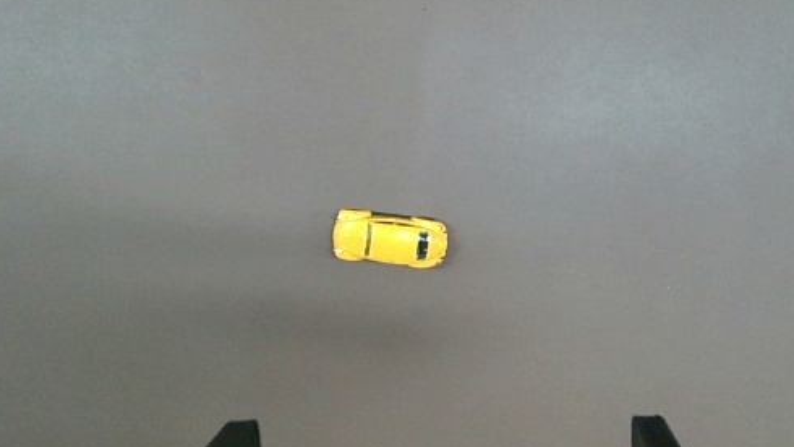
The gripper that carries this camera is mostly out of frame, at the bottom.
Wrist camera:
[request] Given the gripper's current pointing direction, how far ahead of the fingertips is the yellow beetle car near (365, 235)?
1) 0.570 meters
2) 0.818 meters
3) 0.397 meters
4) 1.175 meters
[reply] 3) 0.397 meters
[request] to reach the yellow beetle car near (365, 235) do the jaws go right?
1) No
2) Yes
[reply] 1) No
